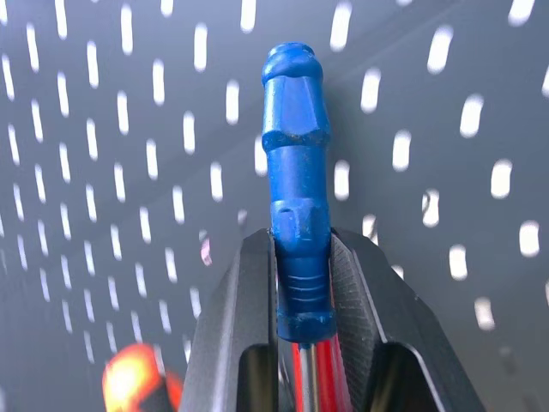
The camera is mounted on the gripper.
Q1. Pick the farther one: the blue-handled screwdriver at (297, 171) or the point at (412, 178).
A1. The point at (412, 178)

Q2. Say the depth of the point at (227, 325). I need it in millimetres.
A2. 62 mm

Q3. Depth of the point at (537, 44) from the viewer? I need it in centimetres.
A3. 9.4 cm

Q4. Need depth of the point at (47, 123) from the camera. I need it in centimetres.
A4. 17.0 cm

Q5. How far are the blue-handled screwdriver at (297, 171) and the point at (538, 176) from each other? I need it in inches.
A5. 3.0 in

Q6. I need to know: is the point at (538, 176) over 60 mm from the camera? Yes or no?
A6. Yes

